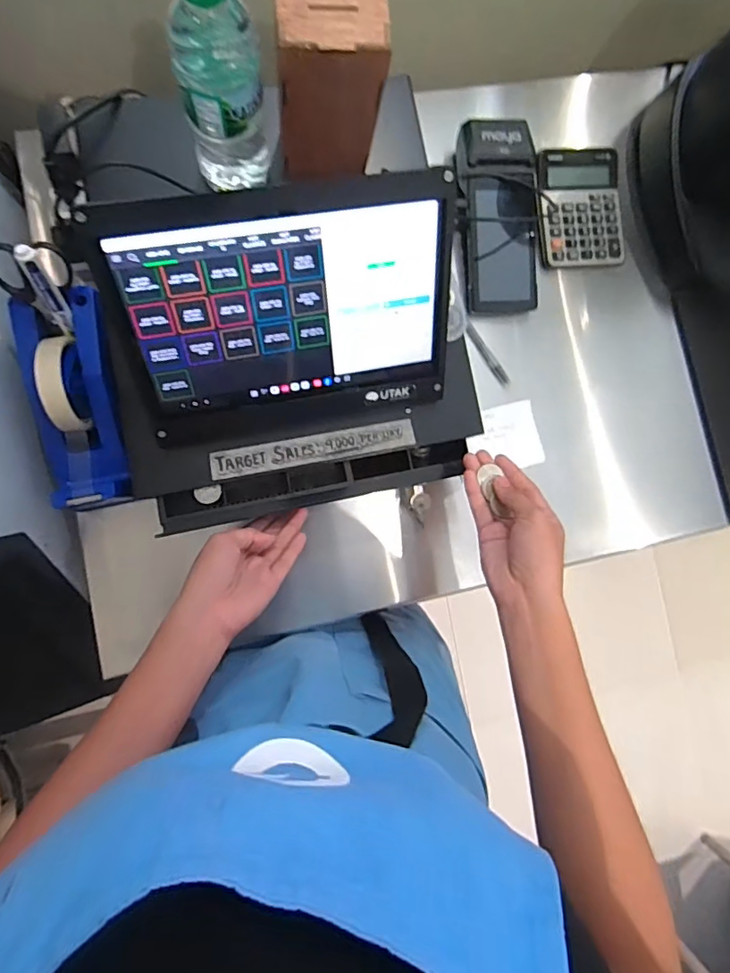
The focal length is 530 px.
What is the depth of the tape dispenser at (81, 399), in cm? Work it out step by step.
Edges: (74, 286), (115, 504)
Actual size ≈ 20.1 cm
Apparent size = √((115 − 74)² + (504 − 286)²) = 222 px
Distance from the camera = focal length × actual size ÷ apparent size = 530 × 20.1 ÷ 222 = 48.0 cm
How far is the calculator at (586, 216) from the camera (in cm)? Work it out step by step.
Edges: (581, 149), (580, 268)
Actual size ≈ 14.5 cm
Apparent size = √((581 − 580)² + (268 − 149)²) = 119 px
Distance from the camera = focal length × actual size ÷ apparent size = 530 × 14.5 ÷ 119 = 64.6 cm
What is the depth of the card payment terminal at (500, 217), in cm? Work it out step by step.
Edges: (493, 119), (500, 316)
Actual size ≈ 22.9 cm
Apparent size = √((500 − 493)² + (316 − 119)²) = 197 px
Distance from the camera = focal length × actual size ÷ apparent size = 530 × 22.9 ÷ 197 = 61.6 cm
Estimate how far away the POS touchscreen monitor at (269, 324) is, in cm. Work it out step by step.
Edges: (86, 261), (449, 222)
Actual size ≈ 30.2 cm
Apparent size = √((449 − 86)² + (261 − 222)²) = 365 px
Distance from the camera = focal length × actual size ÷ apparent size = 530 × 30.2 ÷ 365 = 43.9 cm
